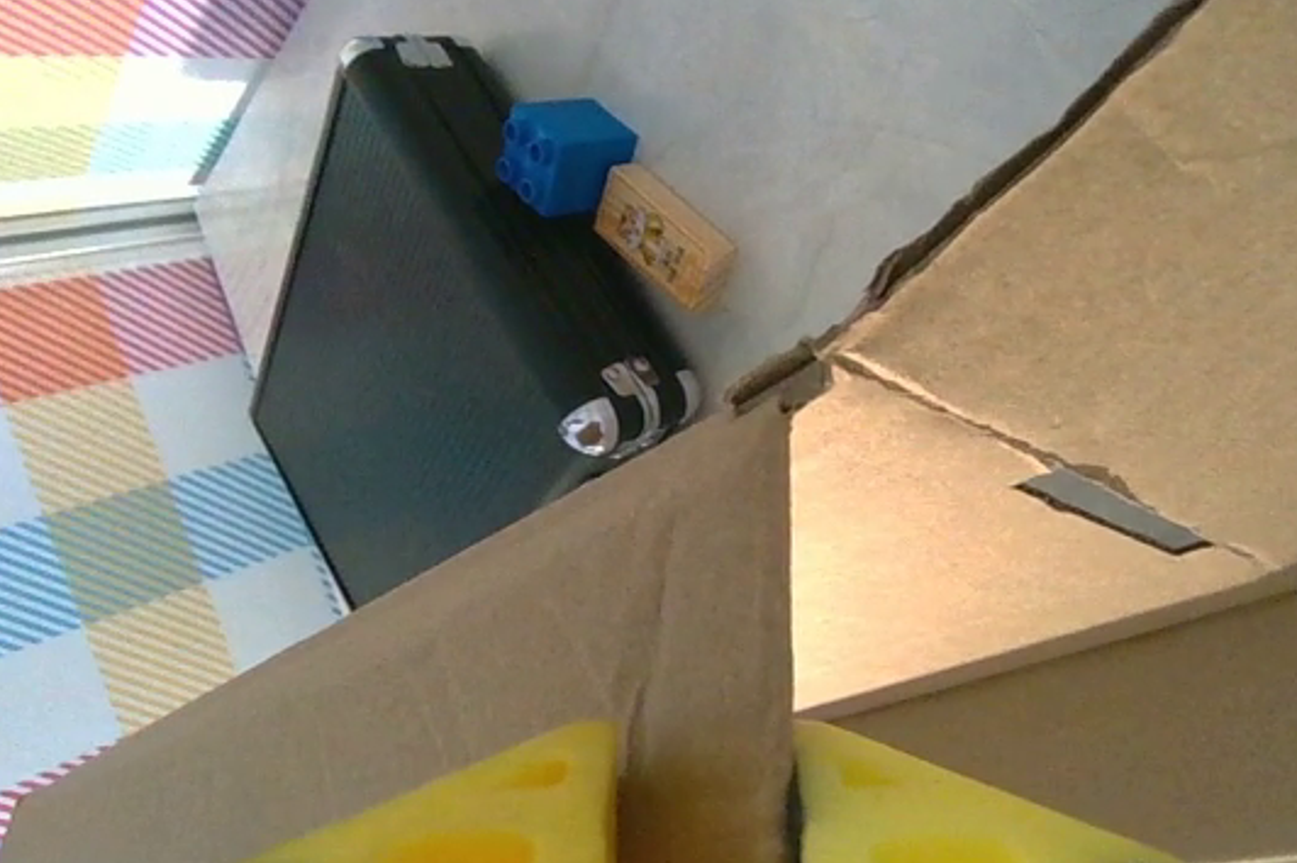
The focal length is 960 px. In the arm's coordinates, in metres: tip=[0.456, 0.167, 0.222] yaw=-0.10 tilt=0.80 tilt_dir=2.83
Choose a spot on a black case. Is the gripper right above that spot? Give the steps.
Black case: pixel (415, 413)
Going straight down, the gripper lands at: (1054, 535)
Error right in the image ≈ -0.321 m
Error up in the image ≈ -0.066 m (measured parallel to the ground, though from here the point appears above the landing spot)
Image right, in the arm's axes = (cos(yaw), sin(yaw)) = (cos(-0.10), sin(-0.10)) = (0.995, -0.100)
Image up, in the arm's axes = (-sin(yaw), cos(yaw)) = (0.100, 0.995)
Move = error right * image right + error up * image up = -0.321 * (0.995, -0.100) + (-0.066) * (0.100, 0.995) = (-0.326, -0.034) m
Target = tip + move = (0.456, 0.167) + (-0.326, -0.034) = (0.130, 0.133) m
Length of the move = sqrt((-0.326)^2 + (-0.034)^2) = 0.328 m
Lined up (within 0.02 m)? 0.328 >= 0.02, so no
